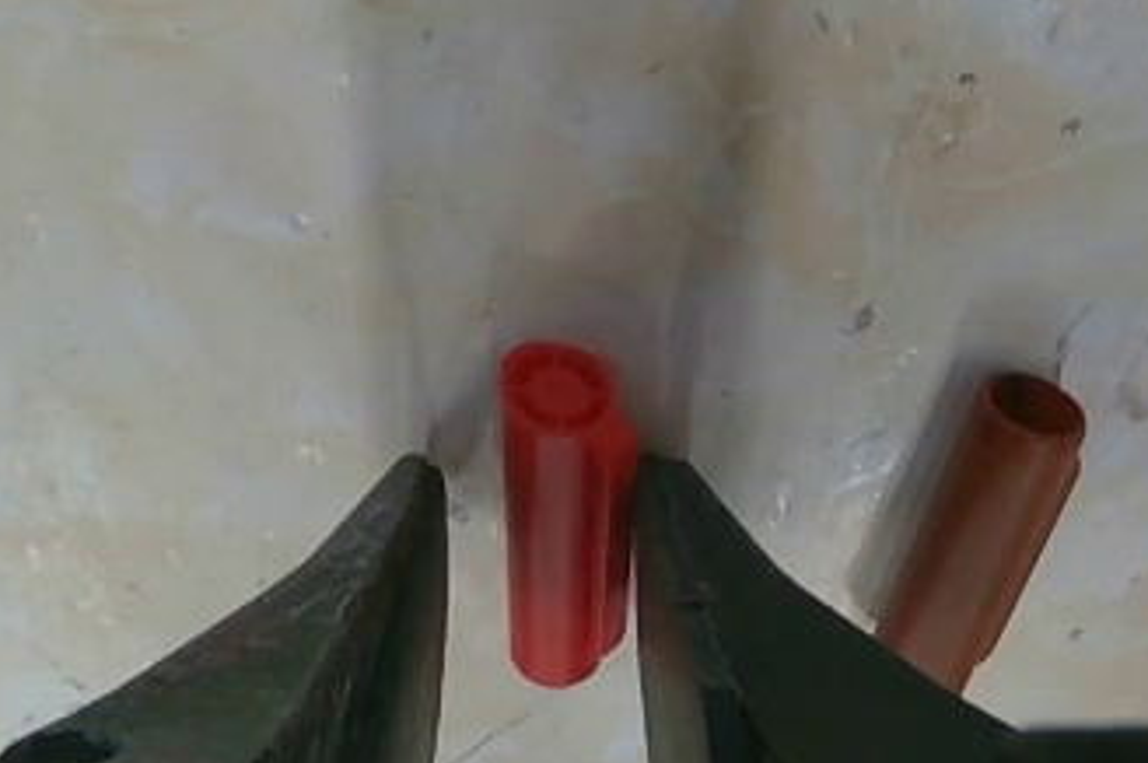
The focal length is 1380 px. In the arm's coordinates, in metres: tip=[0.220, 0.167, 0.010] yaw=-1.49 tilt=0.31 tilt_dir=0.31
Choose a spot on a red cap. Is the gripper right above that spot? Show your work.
Red cap: at (568, 442)
Spot straight below the gripper: (546, 466)
Error right in the image: about 0.004 m
Error up in the image: about 0.013 m
Image right, in the arm's axes = (cos(yaw), sin(yaw)) = (cos(-1.49), sin(-1.49)) = (0.081, -0.997)
Image up, in the arm's axes = (-sin(yaw), cos(yaw)) = (0.997, 0.081)
Move = error right * image right + error up * image up = 0.004 * (0.081, -0.997) + 0.013 * (0.997, 0.081) = (0.013, -0.003) m
New position = tip + move = (0.220, 0.167) + (0.013, -0.003) = (0.233, 0.164) m
Distance to move = sqrt(0.013^2 + (-0.003)^2) = 0.013 m
Lined up (within 0.02 m)? 0.013 < 0.02, so yes
